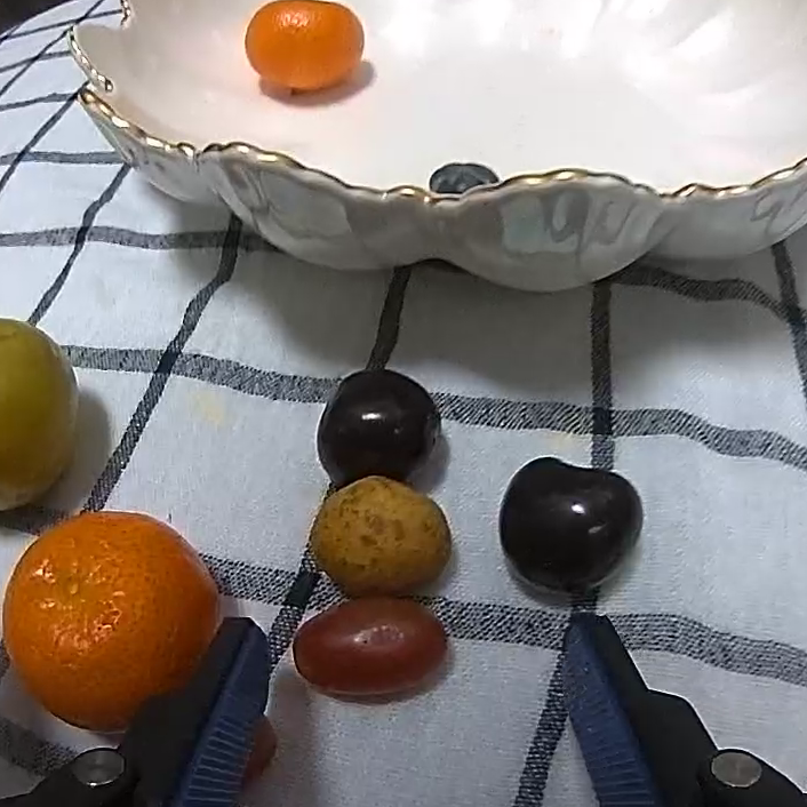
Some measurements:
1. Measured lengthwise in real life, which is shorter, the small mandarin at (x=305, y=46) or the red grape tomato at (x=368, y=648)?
The red grape tomato.
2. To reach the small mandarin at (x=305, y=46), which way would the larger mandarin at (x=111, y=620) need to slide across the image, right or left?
Right.
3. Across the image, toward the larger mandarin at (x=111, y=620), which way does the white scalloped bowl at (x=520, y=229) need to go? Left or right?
Left.
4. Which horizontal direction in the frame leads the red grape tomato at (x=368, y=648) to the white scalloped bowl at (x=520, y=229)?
Right.
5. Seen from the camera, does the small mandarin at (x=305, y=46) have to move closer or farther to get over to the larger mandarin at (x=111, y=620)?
Closer.
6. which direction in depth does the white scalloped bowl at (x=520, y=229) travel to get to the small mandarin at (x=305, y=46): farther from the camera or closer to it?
Farther.
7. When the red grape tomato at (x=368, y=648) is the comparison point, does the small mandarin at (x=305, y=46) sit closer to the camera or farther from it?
Farther.
